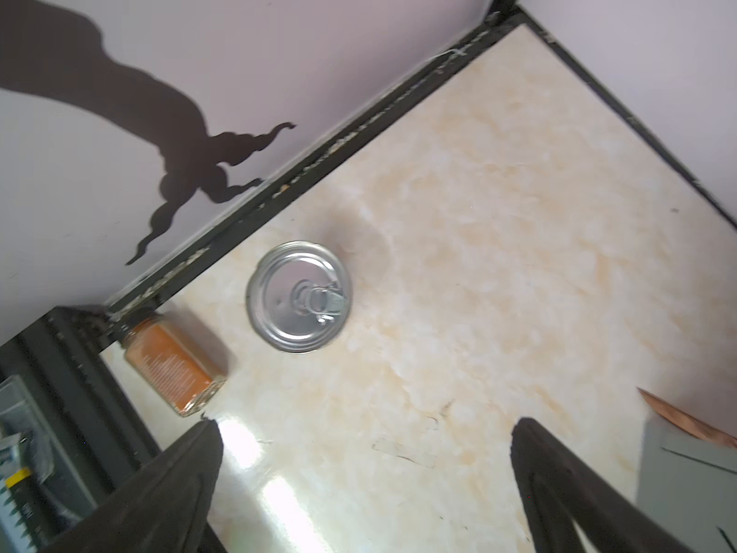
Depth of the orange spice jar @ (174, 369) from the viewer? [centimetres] 29.1 cm
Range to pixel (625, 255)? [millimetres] 409 mm
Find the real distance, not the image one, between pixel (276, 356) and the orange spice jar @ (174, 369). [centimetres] 9.7 cm
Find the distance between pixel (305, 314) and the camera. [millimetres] 247 mm
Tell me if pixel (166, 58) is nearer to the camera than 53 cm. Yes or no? Yes
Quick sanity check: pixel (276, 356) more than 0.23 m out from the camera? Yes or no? Yes
